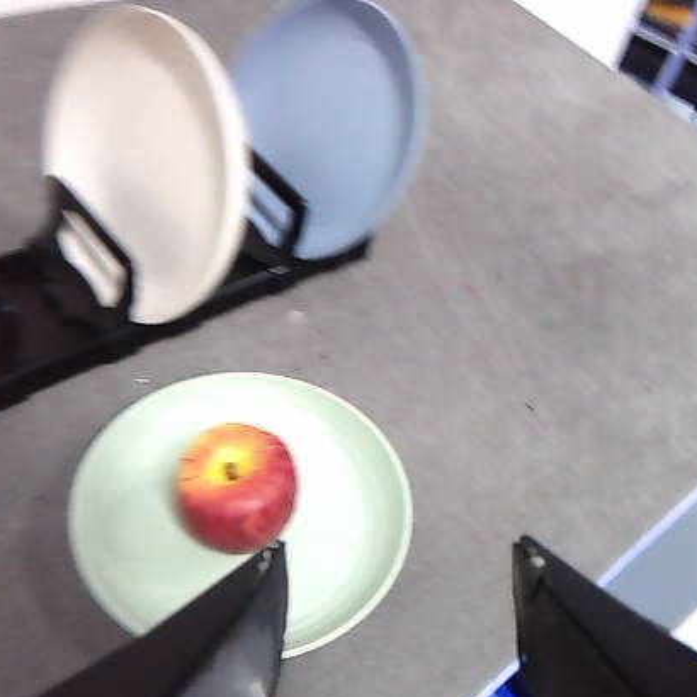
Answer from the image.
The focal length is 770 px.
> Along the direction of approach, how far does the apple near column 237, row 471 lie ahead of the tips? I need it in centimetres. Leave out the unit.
28
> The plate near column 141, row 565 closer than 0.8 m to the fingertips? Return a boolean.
True
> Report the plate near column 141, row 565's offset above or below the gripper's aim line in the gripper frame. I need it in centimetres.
down by 17
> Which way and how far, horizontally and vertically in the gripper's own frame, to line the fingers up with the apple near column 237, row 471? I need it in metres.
left by 0.09, down by 0.11
